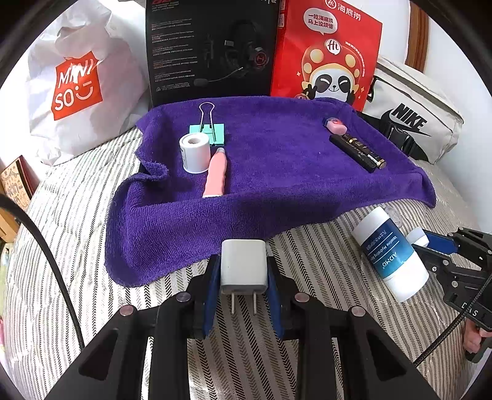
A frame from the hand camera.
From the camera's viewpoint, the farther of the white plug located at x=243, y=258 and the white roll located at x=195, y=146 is the white roll.
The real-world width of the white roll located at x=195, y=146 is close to 2.7 cm.
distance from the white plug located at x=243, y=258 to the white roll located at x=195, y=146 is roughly 10.7 cm
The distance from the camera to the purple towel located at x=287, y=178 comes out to 17.9 cm.
